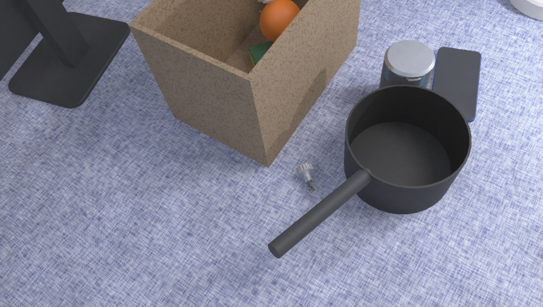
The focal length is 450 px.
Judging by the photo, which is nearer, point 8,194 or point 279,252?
point 279,252

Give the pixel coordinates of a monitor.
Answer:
(72, 50)

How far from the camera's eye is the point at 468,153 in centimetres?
59.4

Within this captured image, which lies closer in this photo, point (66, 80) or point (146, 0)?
point (66, 80)

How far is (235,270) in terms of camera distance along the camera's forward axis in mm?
642

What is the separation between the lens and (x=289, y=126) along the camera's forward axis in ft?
2.36

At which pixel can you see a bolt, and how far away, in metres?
(306, 174), 0.685 metres

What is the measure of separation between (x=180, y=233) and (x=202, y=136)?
17.4cm

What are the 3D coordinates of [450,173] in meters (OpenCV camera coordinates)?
(0.273, 0.030, 0.681)

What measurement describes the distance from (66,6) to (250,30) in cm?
42.1

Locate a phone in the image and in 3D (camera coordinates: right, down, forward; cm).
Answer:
[458, 78], at (32.0, -12.8, 76.3)

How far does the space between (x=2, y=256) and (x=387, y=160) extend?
2.014 ft

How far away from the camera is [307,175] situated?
26.95 inches

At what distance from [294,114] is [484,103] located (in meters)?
0.32

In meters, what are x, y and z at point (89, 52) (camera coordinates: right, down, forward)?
(-0.355, -0.197, 0.874)

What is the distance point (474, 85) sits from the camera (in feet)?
2.47

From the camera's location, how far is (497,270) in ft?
2.00

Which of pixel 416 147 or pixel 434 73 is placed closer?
pixel 416 147

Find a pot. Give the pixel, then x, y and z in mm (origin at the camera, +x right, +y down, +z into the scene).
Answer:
(396, 153), at (197, -1, 707)

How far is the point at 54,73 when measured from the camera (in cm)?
85.6

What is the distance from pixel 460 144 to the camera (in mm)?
644
